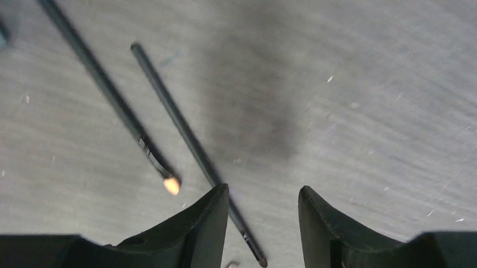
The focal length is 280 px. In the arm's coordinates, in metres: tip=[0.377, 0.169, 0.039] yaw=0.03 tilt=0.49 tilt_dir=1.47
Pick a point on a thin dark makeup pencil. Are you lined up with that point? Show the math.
Thin dark makeup pencil: at (192, 143)
Going straight down, the gripper lands at: (259, 169)
Gap right in the picture ≈ -0.039 m
Gap up in the picture ≈ 0.019 m
Picture right, in the arm's axes = (cos(yaw), sin(yaw)) = (cos(0.03), sin(0.03)) = (1.000, 0.030)
Picture up, in the arm's axes = (-sin(yaw), cos(yaw)) = (-0.030, 1.000)
Move = gap right * picture right + gap up * picture up = -0.039 * (1.000, 0.030) + 0.019 * (-0.030, 1.000) = (-0.040, 0.018) m
Goal = tip + move = (0.377, 0.169) + (-0.040, 0.018) = (0.337, 0.187) m
Length of the move = sqrt((-0.040)^2 + 0.018^2) = 0.044 m
Lined up (within 0.02 m)? 0.044 >= 0.02, so no
